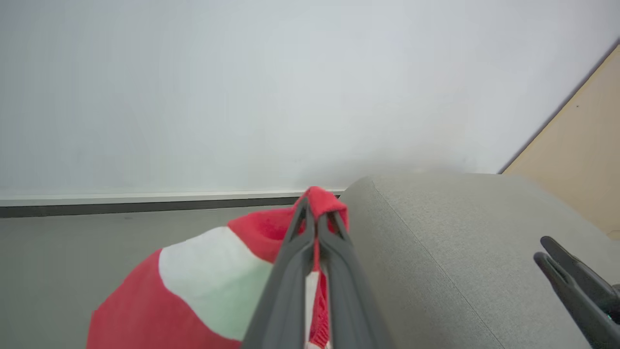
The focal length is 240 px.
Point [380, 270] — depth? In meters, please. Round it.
I'd estimate 0.54 m.
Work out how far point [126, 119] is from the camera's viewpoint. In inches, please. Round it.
It's 21 in away.
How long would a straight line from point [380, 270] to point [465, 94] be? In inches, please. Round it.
Best guess: 31 in.
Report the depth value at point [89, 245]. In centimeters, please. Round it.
Its depth is about 57 cm.
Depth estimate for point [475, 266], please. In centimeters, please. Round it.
Point [475, 266] sits about 45 cm away.
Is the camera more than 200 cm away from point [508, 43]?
no
